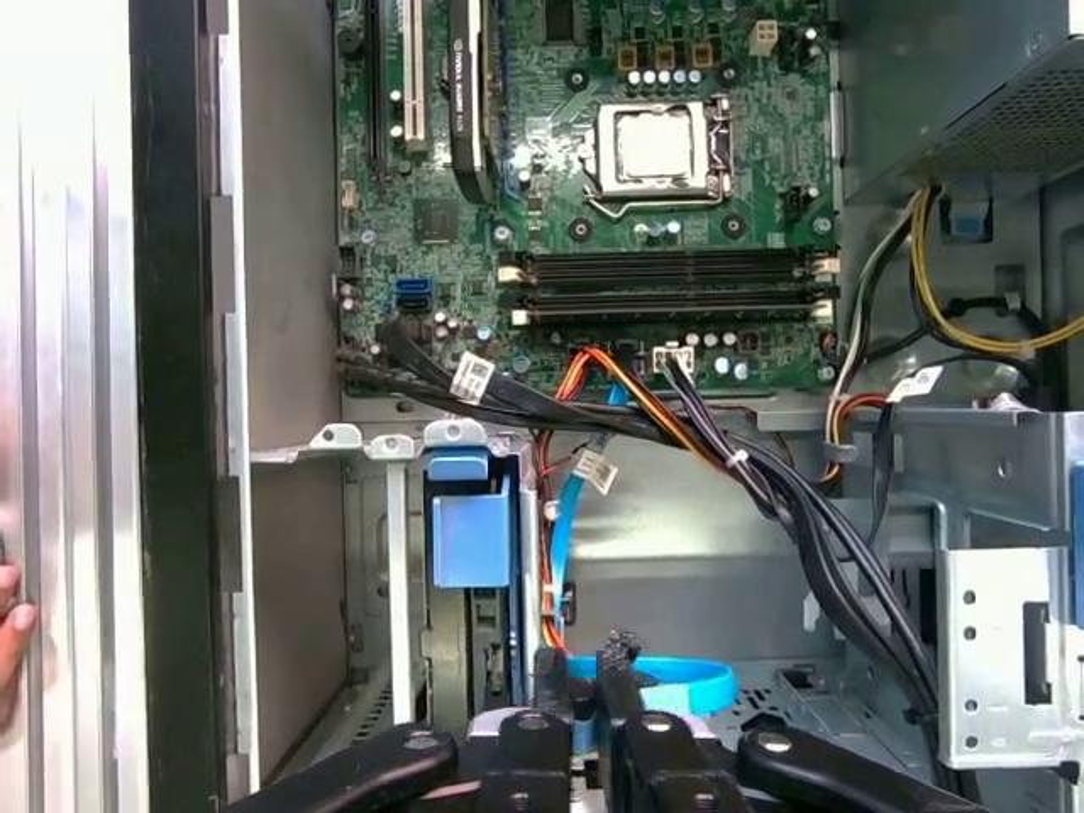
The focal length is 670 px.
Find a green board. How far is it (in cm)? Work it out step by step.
Pixel: (409, 224)
Edge pixels: (342, 195), (832, 195)
Apparent size = 832 - 342 = 490 px
True size ~ 24.0 cm
Distance = focal length * true size / apparent size = 670 * 24.0 / 490 = 32.8 cm
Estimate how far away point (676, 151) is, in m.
0.324
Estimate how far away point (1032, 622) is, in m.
0.183
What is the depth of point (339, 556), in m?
0.336
